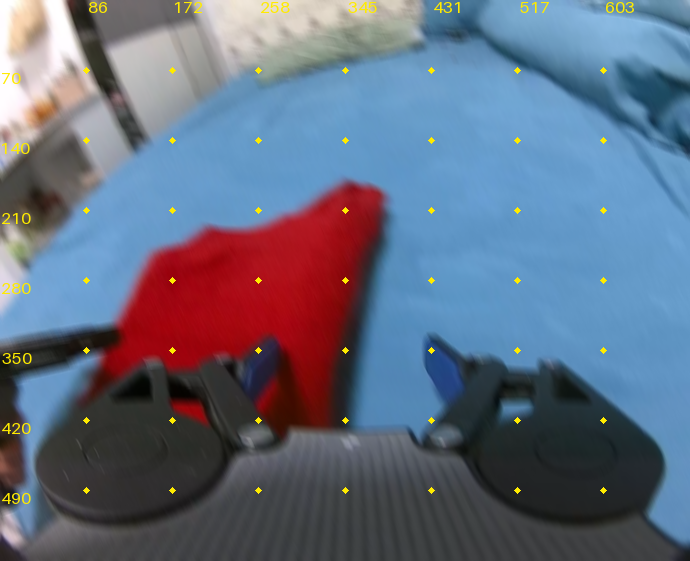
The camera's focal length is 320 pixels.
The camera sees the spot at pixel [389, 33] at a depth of 941 mm.
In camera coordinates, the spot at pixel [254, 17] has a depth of 1141 mm.
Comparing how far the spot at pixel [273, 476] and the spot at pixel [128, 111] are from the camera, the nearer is the spot at pixel [273, 476].
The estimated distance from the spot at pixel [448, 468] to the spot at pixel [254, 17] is 1765 mm.
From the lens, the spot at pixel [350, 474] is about 50 mm away.
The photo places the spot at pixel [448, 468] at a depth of 50 mm.
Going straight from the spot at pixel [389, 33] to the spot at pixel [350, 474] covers 1303 mm.
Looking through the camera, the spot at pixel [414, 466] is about 51 mm away.
